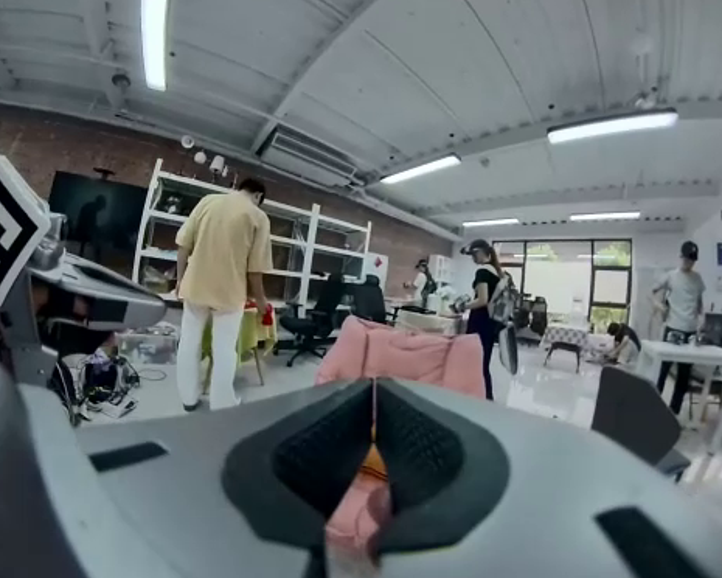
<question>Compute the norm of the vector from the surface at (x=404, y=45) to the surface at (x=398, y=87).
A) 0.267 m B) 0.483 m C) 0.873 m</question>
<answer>B)</answer>
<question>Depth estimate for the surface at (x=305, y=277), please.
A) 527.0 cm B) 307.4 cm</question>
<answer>B)</answer>
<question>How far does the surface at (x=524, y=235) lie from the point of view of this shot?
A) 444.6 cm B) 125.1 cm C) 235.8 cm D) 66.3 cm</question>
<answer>A)</answer>
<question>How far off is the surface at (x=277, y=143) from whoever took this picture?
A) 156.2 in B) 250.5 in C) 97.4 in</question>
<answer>C)</answer>
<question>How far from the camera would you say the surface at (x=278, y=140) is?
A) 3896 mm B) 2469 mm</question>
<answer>B)</answer>
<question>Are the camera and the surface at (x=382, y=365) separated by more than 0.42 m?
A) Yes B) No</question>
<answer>A)</answer>
